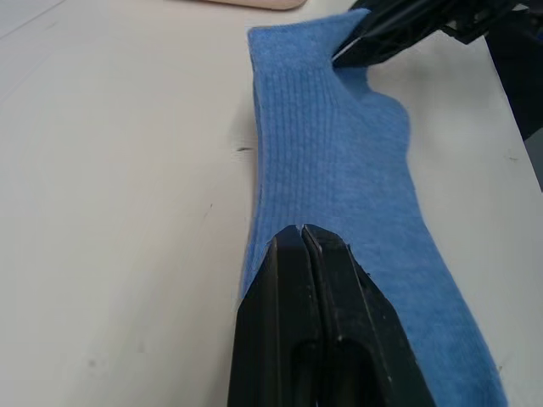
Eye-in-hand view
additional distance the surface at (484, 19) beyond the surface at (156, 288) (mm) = 41
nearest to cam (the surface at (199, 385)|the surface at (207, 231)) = surface at (199, 385)
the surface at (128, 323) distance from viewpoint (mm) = 121
